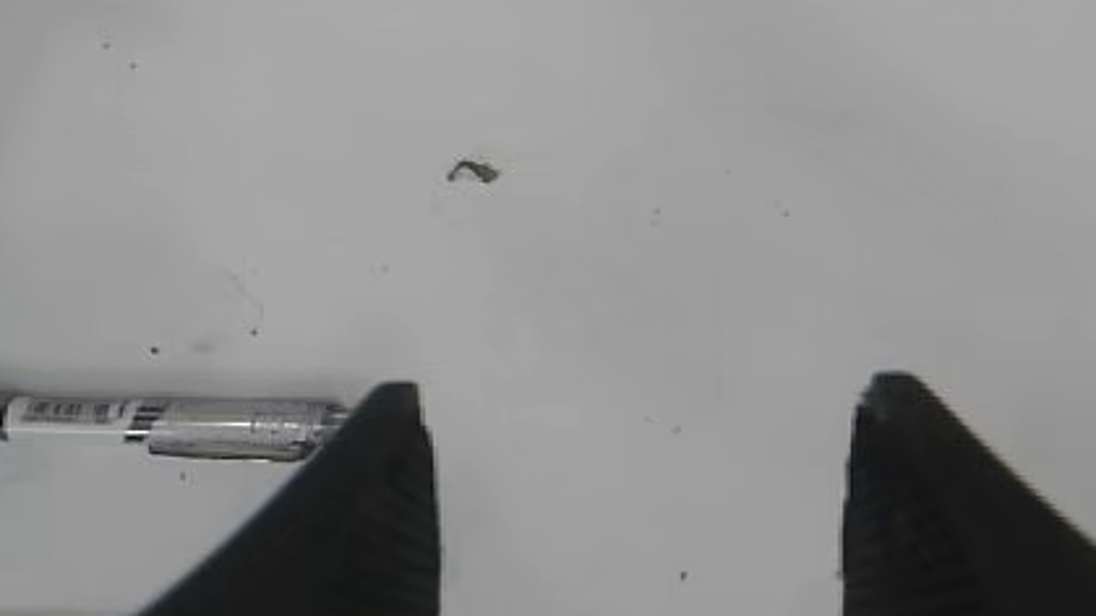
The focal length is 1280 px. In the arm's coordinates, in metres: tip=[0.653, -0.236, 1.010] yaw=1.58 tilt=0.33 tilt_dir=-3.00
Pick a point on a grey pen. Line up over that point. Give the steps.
Grey pen: at (249, 429)
Where the gripper would land: (651, 161)
Error right in the picture ≈ -0.105 m
Error up in the picture ≈ -0.069 m
Picture right, in the arm's axes = (cos(yaw), sin(yaw)) = (cos(1.58), sin(1.58)) = (-0.009, 1.000)
Picture up, in the arm's axes = (-sin(yaw), cos(yaw)) = (-1.000, -0.009)
Move = error right × picture right + error up × picture up = -0.105 × (-0.009, 1.000) + (-0.069) × (-1.000, -0.009) = (0.070, -0.104) m
Target = tip + move = (0.653, -0.236) + (0.070, -0.104) = (0.723, -0.340) m
Length of the move = √(0.070² + (-0.104)²) = 0.125 m
Lined up already (within 0.02 m)? 0.125 ≥ 0.02, so no
